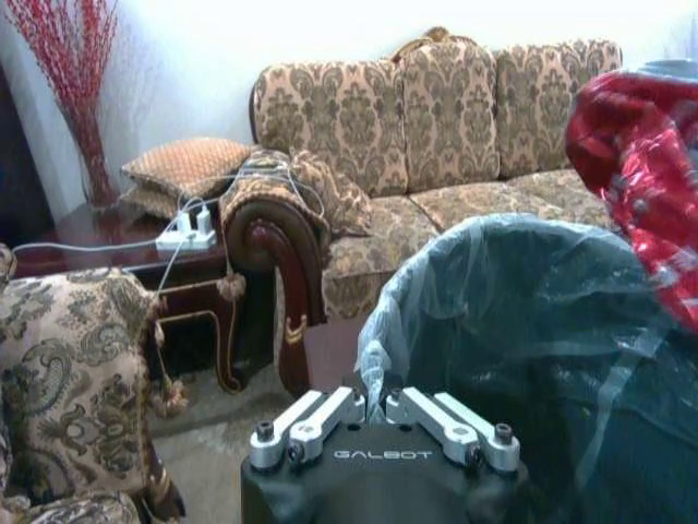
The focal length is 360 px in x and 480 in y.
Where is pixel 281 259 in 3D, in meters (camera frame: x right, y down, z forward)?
(-0.260, -0.015, 1.274)

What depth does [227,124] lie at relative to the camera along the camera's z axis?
197.2cm

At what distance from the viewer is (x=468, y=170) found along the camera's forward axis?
192.5cm

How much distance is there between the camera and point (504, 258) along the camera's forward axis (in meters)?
0.248

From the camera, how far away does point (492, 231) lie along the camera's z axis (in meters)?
0.245

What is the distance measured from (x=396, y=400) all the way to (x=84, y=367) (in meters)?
0.775

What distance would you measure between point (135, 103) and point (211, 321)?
1.078 metres

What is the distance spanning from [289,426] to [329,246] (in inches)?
50.11

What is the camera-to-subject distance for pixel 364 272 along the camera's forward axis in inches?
51.72

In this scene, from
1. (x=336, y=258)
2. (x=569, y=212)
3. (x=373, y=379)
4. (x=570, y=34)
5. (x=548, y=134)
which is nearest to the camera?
(x=373, y=379)

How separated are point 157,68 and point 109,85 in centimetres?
24.9

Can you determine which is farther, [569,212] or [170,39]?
[170,39]

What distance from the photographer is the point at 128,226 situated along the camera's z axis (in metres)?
1.548

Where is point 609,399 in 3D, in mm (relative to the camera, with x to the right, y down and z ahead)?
(160, 63, 221)

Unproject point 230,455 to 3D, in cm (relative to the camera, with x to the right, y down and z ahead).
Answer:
(-45.2, 52.3, 128.7)

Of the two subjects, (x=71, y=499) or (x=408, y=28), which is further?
(x=408, y=28)

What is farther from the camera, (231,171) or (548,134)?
(548,134)

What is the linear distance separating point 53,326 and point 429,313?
2.615 ft

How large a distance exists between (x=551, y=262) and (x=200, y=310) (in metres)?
1.352

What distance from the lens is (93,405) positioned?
0.698 metres

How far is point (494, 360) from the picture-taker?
259 millimetres

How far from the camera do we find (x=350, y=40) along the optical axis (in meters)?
1.978

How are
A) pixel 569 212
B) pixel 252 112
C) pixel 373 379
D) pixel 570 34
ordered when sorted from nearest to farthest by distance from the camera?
pixel 373 379
pixel 569 212
pixel 252 112
pixel 570 34
